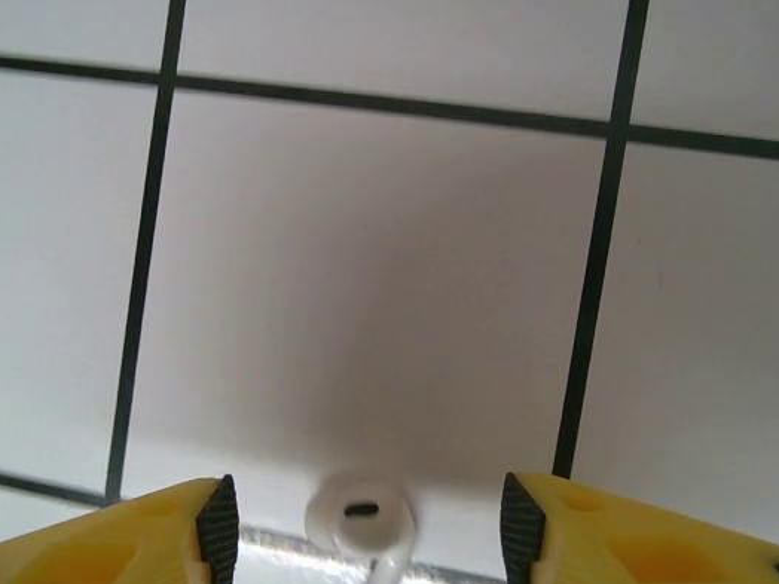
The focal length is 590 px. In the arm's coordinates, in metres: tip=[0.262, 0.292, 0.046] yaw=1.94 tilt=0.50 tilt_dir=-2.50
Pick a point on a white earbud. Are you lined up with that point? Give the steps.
White earbud: at (360, 517)
Where the gripper would land: (390, 449)
Error right in the image: about -0.007 m
Error up in the image: about -0.015 m
Image right, in the arm's axes = (cos(yaw), sin(yaw)) = (cos(1.94), sin(1.94)) = (-0.361, 0.933)
Image up, in the arm's axes = (-sin(yaw), cos(yaw)) = (-0.933, -0.361)
Move = error right * image right + error up * image up = -0.007 * (-0.361, 0.933) + (-0.015) * (-0.933, -0.361) = (0.017, -0.001) m
New position = tip + move = (0.262, 0.292) + (0.017, -0.001) = (0.279, 0.291) m
Distance to move = sqrt(0.017^2 + (-0.001)^2) = 0.017 m
Lined up (within 0.02 m)? 0.017 < 0.02, so yes
